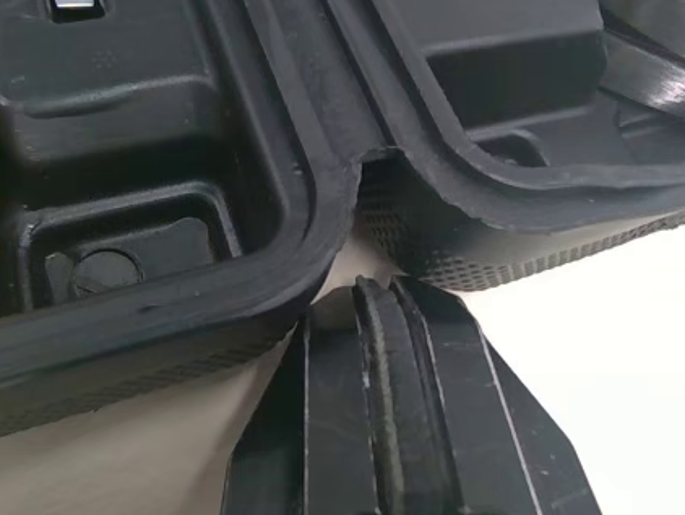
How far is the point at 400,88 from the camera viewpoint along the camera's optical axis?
9.1 cm

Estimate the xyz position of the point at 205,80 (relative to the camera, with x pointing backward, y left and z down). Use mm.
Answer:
(-98, 22, -28)

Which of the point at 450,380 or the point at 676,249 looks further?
the point at 676,249

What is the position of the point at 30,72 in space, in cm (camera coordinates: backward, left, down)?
(-9.3, 4.7, -2.8)

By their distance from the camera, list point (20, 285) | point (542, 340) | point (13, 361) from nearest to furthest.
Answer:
point (13, 361)
point (20, 285)
point (542, 340)

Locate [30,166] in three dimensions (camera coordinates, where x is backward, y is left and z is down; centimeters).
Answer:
(-8.9, 4.4, -1.3)

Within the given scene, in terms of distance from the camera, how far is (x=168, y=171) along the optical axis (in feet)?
0.322

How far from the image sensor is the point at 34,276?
0.291ft

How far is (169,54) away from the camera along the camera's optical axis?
100 mm

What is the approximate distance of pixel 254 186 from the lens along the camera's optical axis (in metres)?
0.090

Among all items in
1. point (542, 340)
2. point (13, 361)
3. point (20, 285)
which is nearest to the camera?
point (13, 361)

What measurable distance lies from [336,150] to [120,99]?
0.117 feet

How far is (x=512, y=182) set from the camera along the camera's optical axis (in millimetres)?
84

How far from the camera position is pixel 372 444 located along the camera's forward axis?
0.203ft

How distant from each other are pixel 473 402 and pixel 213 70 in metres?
0.064

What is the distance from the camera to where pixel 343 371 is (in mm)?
68

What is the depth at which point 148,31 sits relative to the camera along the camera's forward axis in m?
0.101

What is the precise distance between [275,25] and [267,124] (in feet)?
0.057

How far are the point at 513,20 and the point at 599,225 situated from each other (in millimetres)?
40

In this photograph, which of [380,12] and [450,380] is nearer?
[450,380]

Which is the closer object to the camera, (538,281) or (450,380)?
(450,380)
